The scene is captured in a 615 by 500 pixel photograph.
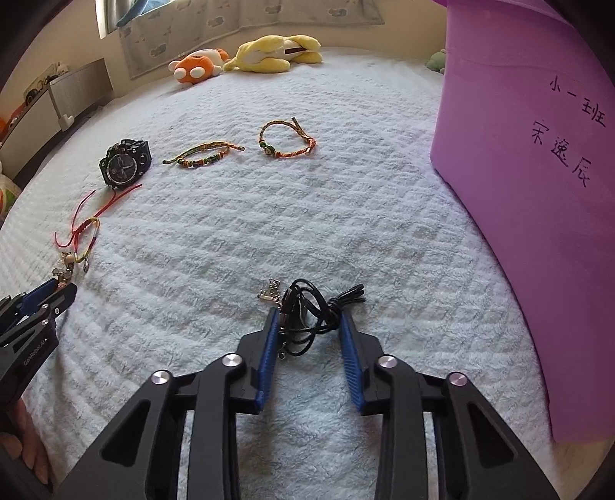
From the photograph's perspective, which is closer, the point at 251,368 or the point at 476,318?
the point at 251,368

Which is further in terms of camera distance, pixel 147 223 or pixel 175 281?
pixel 147 223

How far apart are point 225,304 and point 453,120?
217mm

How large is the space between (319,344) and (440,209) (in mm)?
138

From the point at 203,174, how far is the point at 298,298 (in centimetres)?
15.0

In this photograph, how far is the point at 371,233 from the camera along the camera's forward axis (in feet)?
0.49

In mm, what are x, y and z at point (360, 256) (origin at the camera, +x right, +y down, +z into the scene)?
(31, -4, 140)

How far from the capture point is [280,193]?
17.0cm

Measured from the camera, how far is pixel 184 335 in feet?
0.36

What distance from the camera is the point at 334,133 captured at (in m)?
0.23

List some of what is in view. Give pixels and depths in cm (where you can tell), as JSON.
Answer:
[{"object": "purple box", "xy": [538, 173]}, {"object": "metal clasp", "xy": [270, 297], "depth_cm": 12.5}]

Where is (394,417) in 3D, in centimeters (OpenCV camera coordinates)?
(2.4, 4.4, 5.4)

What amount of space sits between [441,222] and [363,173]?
76mm

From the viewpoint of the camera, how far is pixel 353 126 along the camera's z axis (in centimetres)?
23.7

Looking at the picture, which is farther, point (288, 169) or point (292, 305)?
point (288, 169)

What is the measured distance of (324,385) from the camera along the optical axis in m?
0.10

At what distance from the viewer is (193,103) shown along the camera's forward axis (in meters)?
0.32

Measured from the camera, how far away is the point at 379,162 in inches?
7.70
